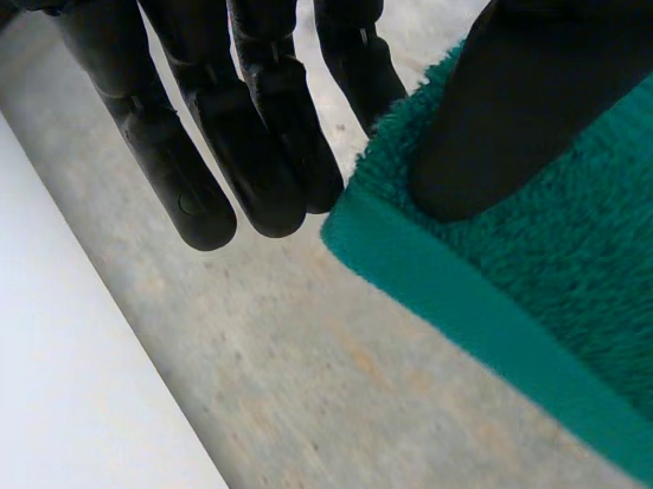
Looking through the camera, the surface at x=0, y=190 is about 69cm away.
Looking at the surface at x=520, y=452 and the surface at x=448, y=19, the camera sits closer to the surface at x=520, y=452.
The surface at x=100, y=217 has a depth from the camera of 75cm.
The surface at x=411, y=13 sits 69cm from the camera.
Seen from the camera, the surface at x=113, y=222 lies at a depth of 74cm.
